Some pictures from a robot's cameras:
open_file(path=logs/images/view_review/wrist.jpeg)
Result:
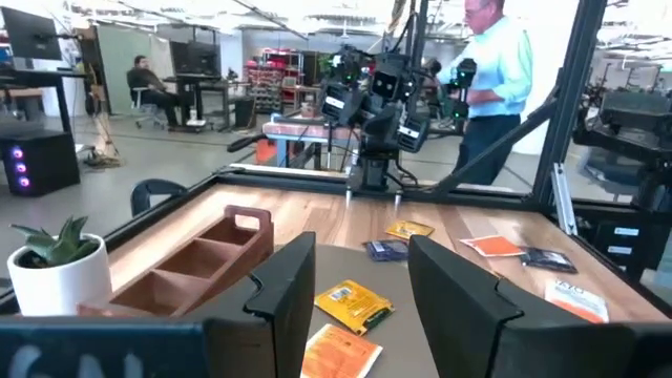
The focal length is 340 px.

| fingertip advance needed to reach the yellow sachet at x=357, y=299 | 24.6 centimetres |
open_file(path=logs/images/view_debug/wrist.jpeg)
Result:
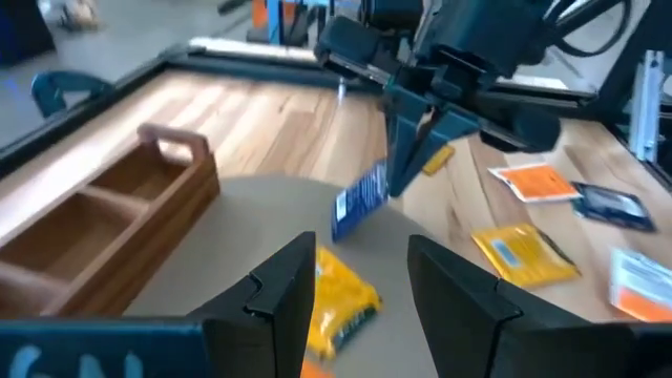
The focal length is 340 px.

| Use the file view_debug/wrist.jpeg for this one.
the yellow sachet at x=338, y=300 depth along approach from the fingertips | 12.3 centimetres |
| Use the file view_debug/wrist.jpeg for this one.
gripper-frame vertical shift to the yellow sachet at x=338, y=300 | Down: 11.3 centimetres |
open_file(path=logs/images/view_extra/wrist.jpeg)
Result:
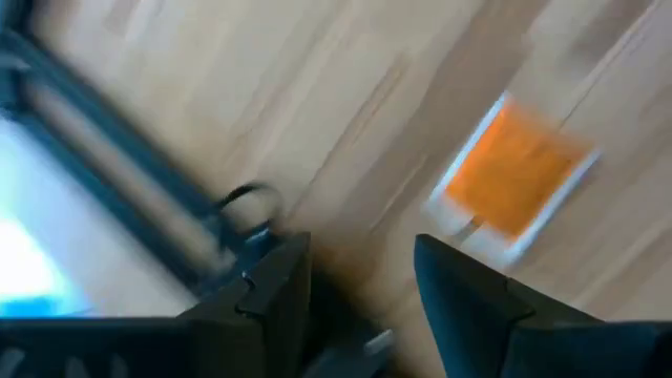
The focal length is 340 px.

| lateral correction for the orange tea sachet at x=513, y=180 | Right |
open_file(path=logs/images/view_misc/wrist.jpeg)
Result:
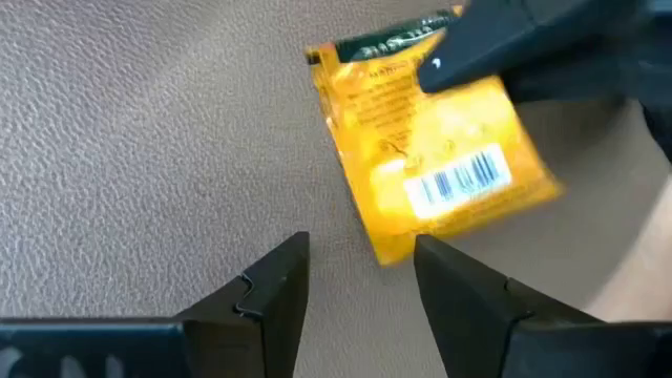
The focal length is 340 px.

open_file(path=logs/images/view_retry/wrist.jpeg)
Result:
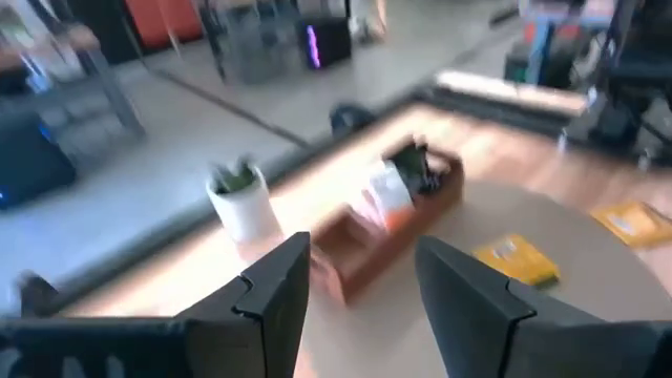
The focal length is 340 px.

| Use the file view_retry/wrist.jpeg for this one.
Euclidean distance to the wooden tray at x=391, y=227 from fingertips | 30.4 centimetres |
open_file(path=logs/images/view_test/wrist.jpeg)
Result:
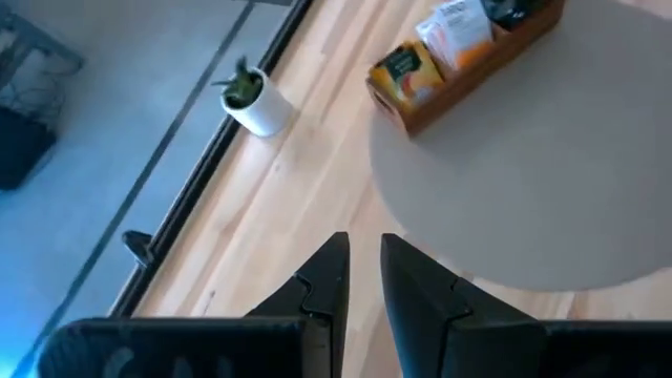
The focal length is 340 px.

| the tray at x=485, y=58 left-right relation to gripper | Right |
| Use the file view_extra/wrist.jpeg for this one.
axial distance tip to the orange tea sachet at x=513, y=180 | 10.7 centimetres |
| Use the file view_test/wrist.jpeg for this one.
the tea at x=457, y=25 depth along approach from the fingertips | 34.0 centimetres |
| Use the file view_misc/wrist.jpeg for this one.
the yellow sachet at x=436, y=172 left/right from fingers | Right: 2.1 centimetres |
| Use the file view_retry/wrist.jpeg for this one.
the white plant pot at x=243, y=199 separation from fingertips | 37.0 centimetres |
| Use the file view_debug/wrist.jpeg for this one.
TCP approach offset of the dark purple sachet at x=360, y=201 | 17.3 centimetres |
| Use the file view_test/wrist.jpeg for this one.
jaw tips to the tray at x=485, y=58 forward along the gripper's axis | 34.6 centimetres |
